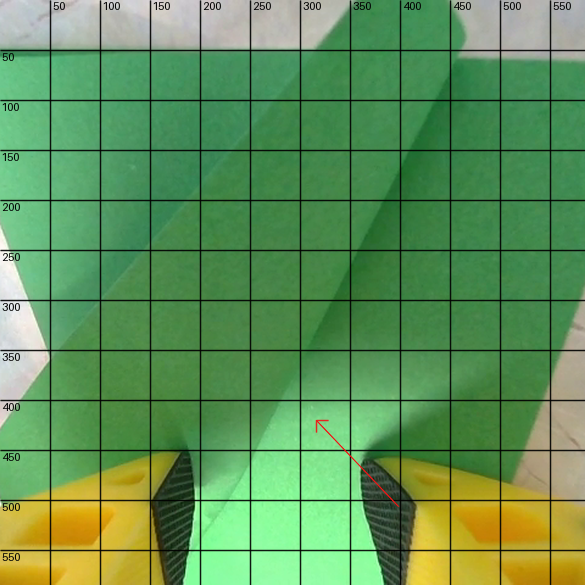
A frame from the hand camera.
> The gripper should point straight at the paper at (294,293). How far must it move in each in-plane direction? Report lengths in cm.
Right by 0.1 centimeters / up by 4.0 centimeters
